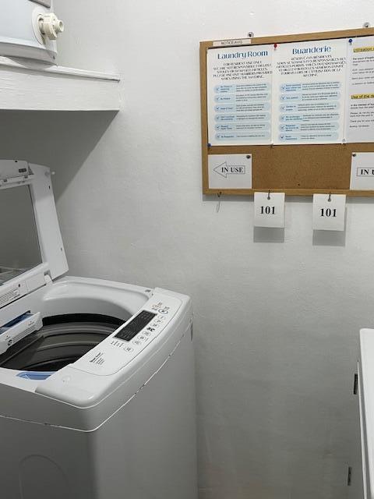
Prompt: Find the true width of the laundry room notice at (240, 95). Reply in plain English.
Response: About 18 cm.

Prompt: Judging by the image, how wide do you think the in use sign at (230, 171) is? Reply in plain English.
Response: I'd put it at 12 cm.

Prompt: How long is the laundry room notice at (240, 95) at its longest point? Reply in plain English.
Response: 27 cm end to end.

Prompt: How wide does the hanging paper tag at (269, 210) measure? Reply in plain English.
Response: Somewhere near 10 cm.

Prompt: Teleop here, how wide is the number 101 tag at (329, 212) so I can set the jaws? Reply in plain English.
Response: Somewhere near 10 cm.

Prompt: How far is the washer control panel at (130, 337) from where the picture was taken? Reply in plain English.
Response: Its depth is about 188 cm.

